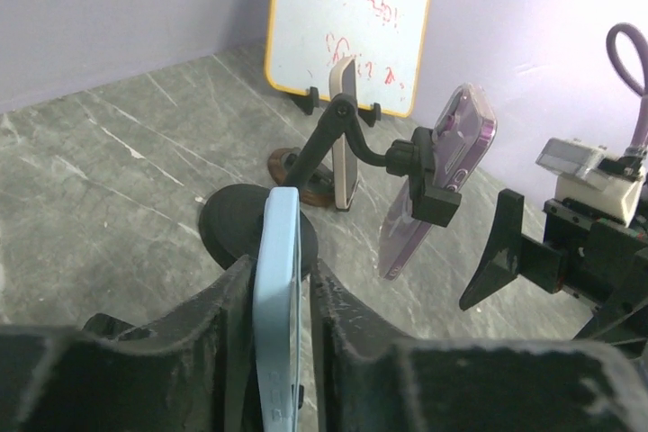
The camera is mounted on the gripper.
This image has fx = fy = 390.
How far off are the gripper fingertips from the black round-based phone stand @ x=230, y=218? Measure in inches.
Around 7.6 in

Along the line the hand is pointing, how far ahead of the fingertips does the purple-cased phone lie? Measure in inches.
Around 4.6 in

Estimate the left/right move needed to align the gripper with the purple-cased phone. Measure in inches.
Right by 4.3 in

